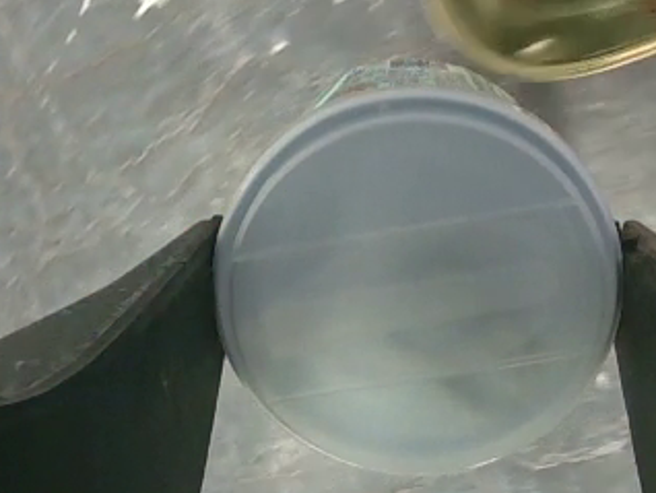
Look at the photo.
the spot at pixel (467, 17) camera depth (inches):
8.4
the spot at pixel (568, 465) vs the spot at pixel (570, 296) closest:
spot at pixel (570, 296)
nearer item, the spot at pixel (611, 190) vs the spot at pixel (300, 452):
spot at pixel (611, 190)
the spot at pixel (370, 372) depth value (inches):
5.4
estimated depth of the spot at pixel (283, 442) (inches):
11.7
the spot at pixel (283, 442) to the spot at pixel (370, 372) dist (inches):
6.7
